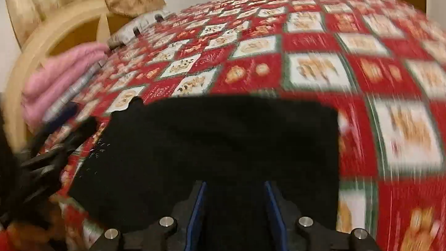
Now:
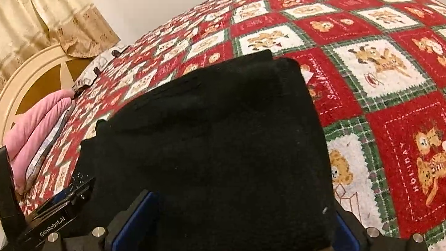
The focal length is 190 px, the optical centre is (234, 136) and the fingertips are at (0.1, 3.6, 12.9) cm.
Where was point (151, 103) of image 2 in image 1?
[197, 111]
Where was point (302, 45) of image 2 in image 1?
[347, 87]
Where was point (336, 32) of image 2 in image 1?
[381, 82]
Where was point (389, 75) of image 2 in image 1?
[413, 147]
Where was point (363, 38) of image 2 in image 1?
[404, 98]
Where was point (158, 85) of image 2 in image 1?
[200, 75]
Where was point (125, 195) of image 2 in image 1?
[156, 187]
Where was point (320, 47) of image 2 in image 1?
[363, 96]
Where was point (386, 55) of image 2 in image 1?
[418, 124]
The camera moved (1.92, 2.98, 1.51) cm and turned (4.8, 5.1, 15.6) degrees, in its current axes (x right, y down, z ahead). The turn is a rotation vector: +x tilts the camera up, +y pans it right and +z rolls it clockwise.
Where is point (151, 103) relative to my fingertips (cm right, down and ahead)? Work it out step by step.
In image 1: (197, 111)
Lens distortion: small
Without the rotation = (197, 111) rotated by (-4.8, -5.1, -15.6) degrees = (176, 140)
Shift in y = 140 - 103 = 37 px
Pixels from centre = 140 - 136 = 4 px
Depth = (focal length · move down - pixels from centre · move ahead) / shift = (190 · 2.98 - 4 · 1.51) / 37 = (566.2 - 6.04) / 37 = 560.16 / 37 = 15.1 cm
Right of the camera ≈ -7.1 cm
Down from the camera ≈ -2.9 cm
From the fingertips = (right, down, depth) - fingertips = (-7.1, -2.9, 15.1) - (0.1, 3.6, 12.9) = (-7.2, -6.5, 2.2) cm
Would the fingertips close on that exact spot? no
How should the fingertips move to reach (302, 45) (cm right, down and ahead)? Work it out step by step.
In image 1: (347, 87)
Lens distortion: noticeable, but triangulation still works here
Without the rotation = (347, 87) rotated by (-4.8, -5.1, -15.6) degrees = (309, 81)
Shift in y = 81 - 45 = 36 px
Pixels from centre = 81 - 136 = -55 px
Depth = (focal length · move down - pixels from centre · move ahead) / shift = (190 · 2.98 - (-55) · 1.51) / 36 = (566.2 - (-83.05)) / 36 = 649.25 / 36 = 18.0 cm
Right of the camera ≈ 7.5 cm
Down from the camera ≈ -9.9 cm
From the fingertips = (right, down, depth) - fingertips = (7.5, -9.9, 18.0) - (0.1, 3.6, 12.9) = (7.4, -13.5, 5.1) cm
Would the fingertips close on that exact spot? no
